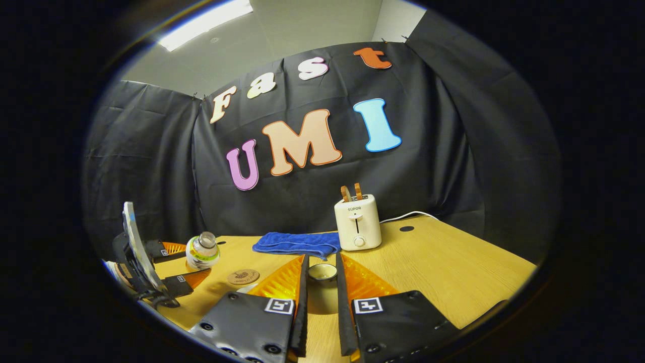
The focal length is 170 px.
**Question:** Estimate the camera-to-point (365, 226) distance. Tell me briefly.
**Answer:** I'd say 41.7 cm.

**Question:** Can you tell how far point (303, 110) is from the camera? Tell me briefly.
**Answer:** Estimated at 81.7 cm.

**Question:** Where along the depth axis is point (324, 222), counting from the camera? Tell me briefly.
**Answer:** Roughly 77.5 cm.

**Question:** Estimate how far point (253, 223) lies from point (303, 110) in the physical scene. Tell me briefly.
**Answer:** The distance is about 78.0 cm.

